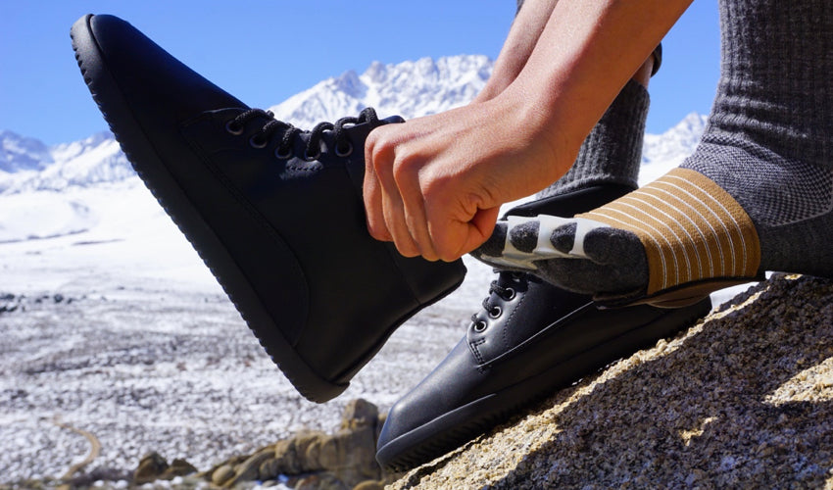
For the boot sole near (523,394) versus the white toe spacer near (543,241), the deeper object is the boot sole.
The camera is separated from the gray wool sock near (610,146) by 26.6 inches.
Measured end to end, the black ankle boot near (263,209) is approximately 11.3 inches.
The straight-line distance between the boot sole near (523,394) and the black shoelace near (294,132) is 9.6 inches.
